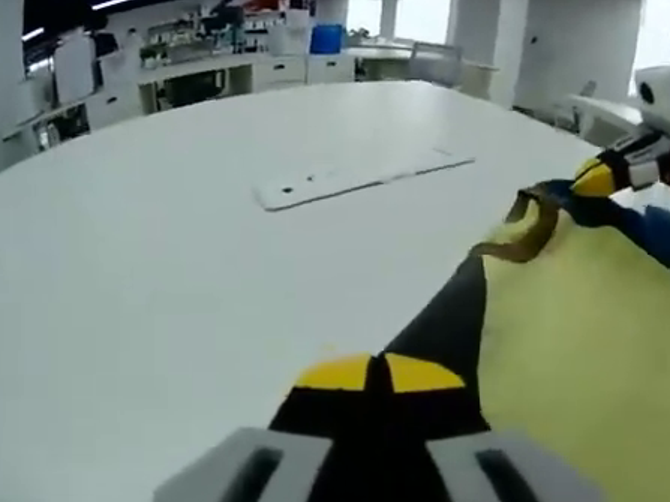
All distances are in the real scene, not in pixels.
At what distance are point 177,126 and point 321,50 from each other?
2.007 metres

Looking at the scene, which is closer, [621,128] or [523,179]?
[523,179]

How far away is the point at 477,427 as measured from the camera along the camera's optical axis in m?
0.069

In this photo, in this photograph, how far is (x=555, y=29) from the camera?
280.6cm

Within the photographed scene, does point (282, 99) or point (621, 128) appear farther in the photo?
point (621, 128)

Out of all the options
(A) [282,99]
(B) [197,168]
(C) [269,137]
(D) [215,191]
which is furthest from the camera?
(A) [282,99]

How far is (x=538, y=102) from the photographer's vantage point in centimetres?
357.1

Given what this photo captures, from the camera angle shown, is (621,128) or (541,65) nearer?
(621,128)

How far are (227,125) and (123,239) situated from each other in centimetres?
35.9

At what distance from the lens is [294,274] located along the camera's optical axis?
235 millimetres

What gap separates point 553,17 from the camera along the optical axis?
8.942ft

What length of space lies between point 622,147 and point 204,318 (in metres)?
0.416

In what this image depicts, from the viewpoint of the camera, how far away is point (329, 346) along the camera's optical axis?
0.185 m

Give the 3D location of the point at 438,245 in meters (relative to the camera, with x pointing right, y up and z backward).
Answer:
(0.088, 0.005, -0.262)

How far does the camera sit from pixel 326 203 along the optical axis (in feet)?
1.037

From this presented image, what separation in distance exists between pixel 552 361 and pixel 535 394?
0.100ft

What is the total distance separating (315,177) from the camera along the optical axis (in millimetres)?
360

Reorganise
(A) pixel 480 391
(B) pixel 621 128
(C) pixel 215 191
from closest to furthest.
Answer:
(A) pixel 480 391
(C) pixel 215 191
(B) pixel 621 128

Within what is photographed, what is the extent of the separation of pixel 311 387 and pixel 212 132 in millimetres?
532

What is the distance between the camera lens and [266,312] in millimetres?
206

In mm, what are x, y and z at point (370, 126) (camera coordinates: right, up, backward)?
(60, 216, -519)

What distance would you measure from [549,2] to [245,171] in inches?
202.52

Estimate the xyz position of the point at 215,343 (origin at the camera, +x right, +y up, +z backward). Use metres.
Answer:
(-0.076, -0.059, -0.184)
